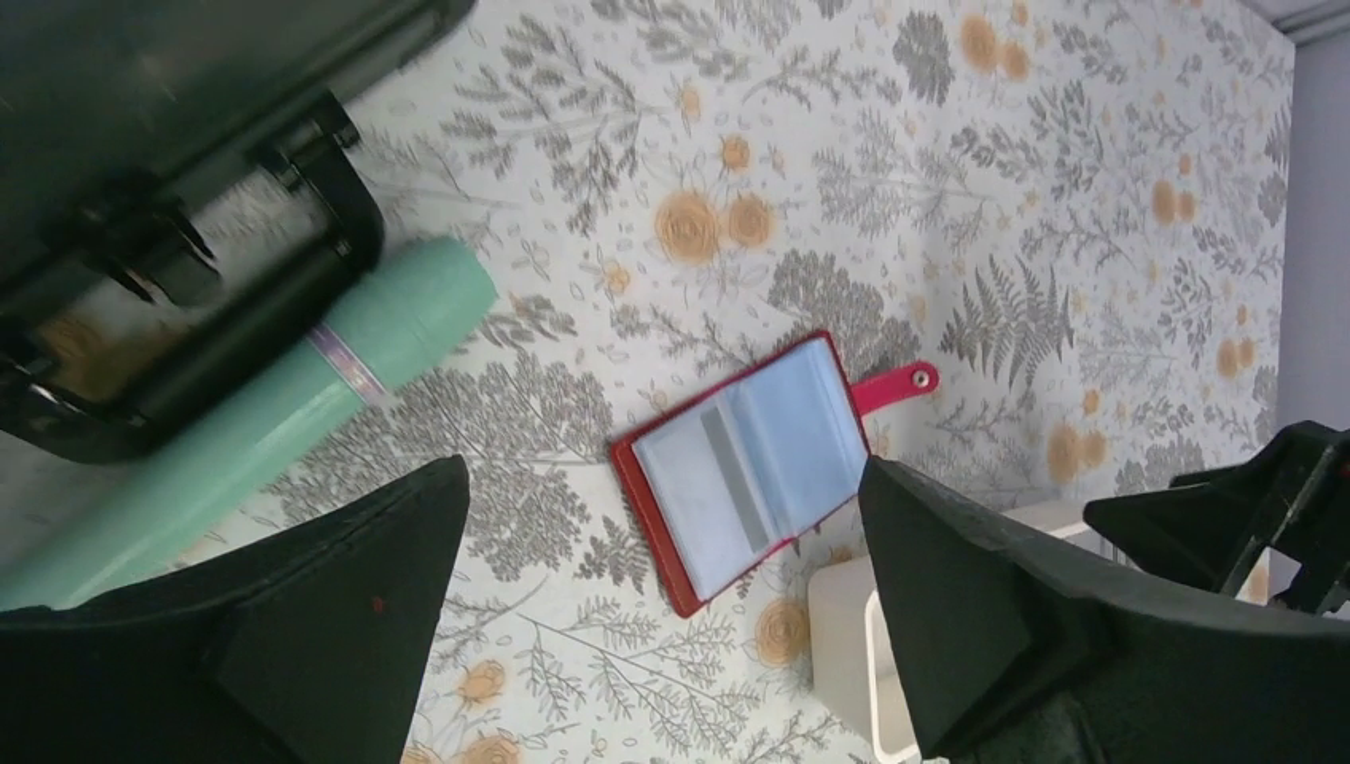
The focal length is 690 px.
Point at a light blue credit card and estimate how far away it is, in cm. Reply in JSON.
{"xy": [720, 478], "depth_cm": 36.8}
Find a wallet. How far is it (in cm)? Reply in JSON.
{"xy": [645, 484], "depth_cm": 35.0}
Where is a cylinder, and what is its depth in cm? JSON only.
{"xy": [287, 422], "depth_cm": 24.9}
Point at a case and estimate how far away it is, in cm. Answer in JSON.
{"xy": [158, 94], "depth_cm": 17.0}
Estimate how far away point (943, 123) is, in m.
0.467
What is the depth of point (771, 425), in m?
0.383
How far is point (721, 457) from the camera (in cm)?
36.8
